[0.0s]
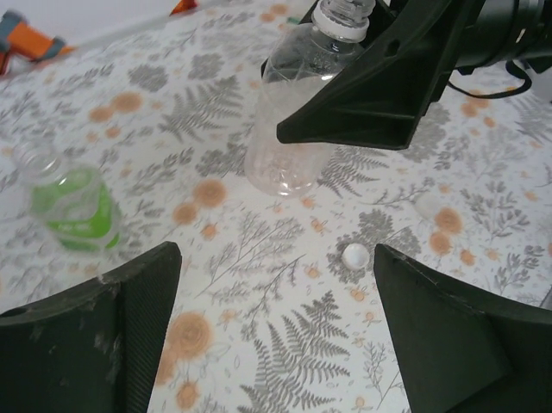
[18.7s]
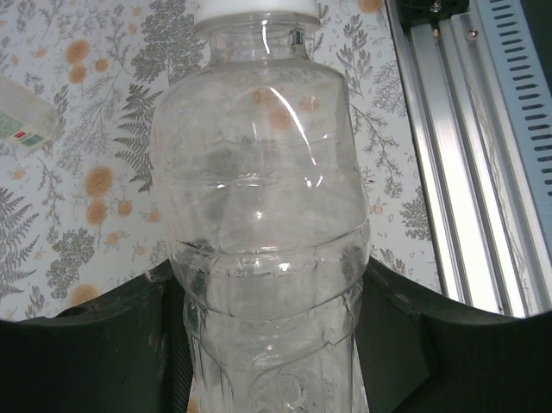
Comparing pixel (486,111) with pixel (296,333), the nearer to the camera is pixel (296,333).
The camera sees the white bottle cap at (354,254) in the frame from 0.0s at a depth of 40.7 centimetres.
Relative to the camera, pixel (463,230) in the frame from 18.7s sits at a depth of 31.4 centimetres.
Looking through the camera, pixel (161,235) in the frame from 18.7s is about 38.1 centimetres away.
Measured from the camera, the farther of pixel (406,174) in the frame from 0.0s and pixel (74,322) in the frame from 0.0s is pixel (406,174) in the frame from 0.0s.
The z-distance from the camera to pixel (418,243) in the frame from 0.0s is 44.0 centimetres.
